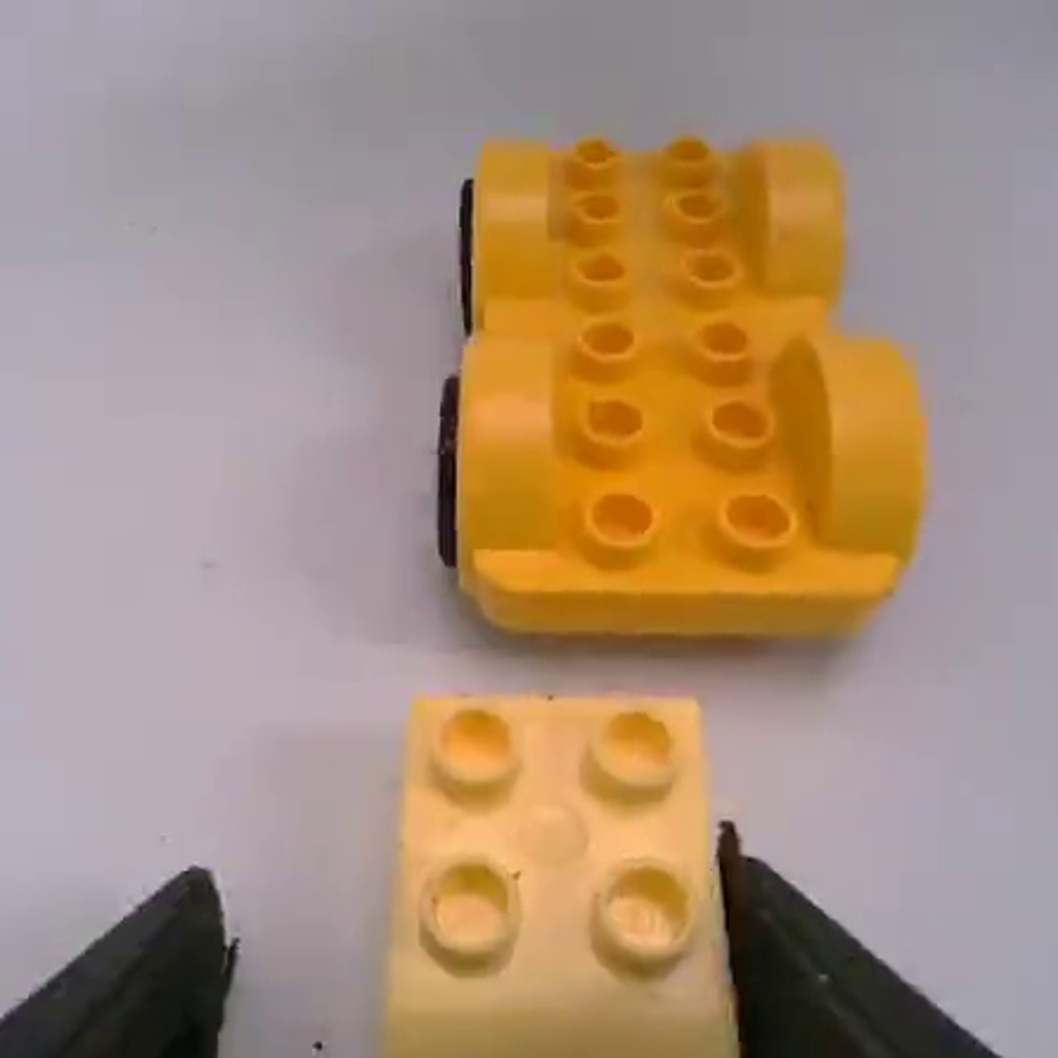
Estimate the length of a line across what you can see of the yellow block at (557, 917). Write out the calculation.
True size ≈ 3.1 cm
Endpoints: (394, 917), (720, 917)
Size in the image = 720 − 394 = 326 px
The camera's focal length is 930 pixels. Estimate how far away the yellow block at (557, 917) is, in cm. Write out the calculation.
Depth = focal length × true size / size in the image = 930 × 3.1 / 326 = 8.8 cm
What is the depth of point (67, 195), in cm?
20.0
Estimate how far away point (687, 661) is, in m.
0.13
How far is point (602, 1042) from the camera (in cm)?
8.2
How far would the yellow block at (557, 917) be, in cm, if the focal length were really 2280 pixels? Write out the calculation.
Depth = focal length × true size / size in the image = 2280 × 3.1 / 326 = 21.7 cm
